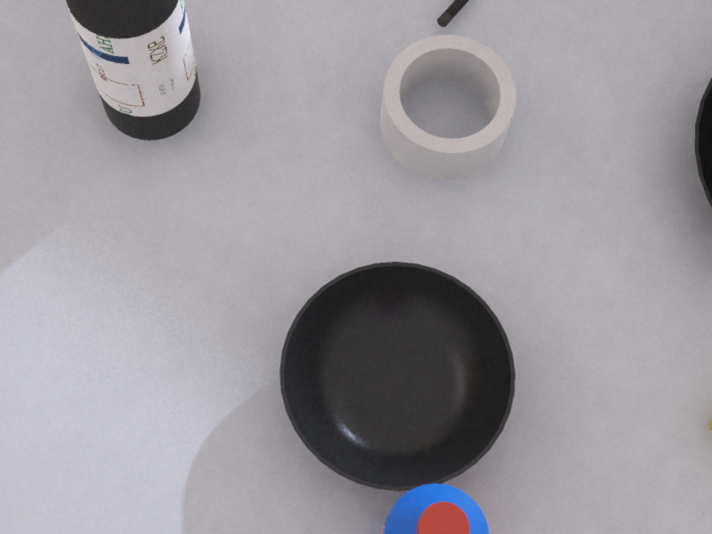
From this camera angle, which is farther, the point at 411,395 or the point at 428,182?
the point at 428,182

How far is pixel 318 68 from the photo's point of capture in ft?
3.055

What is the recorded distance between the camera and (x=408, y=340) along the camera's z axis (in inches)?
33.56

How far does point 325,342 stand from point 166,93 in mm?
213

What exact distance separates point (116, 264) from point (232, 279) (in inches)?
3.44

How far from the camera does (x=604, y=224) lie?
2.933ft

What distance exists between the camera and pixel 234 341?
85.2cm

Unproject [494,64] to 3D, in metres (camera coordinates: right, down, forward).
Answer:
(0.105, -0.153, 0.883)

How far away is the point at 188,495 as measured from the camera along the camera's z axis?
32.01 inches

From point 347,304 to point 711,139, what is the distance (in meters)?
0.315

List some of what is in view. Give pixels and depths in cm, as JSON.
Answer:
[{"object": "bowl", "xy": [397, 376], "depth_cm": 84.3}]

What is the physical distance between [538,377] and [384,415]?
11.7 cm

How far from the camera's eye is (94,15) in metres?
0.741

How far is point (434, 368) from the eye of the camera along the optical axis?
846 mm

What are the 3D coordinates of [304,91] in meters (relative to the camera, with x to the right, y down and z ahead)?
(-0.040, -0.139, 0.924)

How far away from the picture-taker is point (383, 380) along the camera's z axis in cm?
84.2

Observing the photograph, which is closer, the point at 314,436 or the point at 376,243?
the point at 314,436
